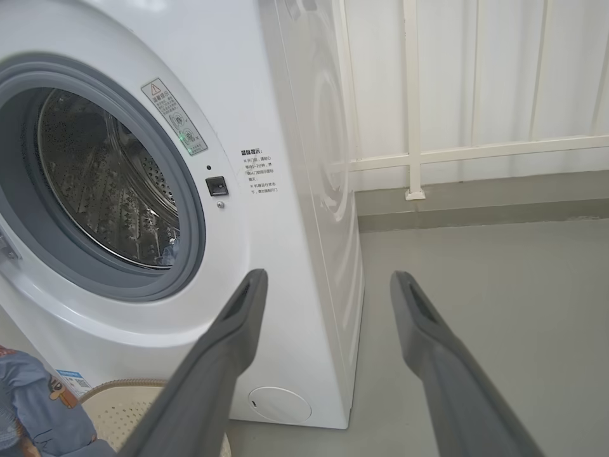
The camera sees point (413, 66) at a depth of 34 in.
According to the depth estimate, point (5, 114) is 15 in from the camera.
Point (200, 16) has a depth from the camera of 10 in.
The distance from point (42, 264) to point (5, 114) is 9 in.
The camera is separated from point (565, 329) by 23 in.
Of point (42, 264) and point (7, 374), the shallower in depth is point (7, 374).
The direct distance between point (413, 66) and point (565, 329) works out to 30 in.
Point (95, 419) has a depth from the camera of 21 in.
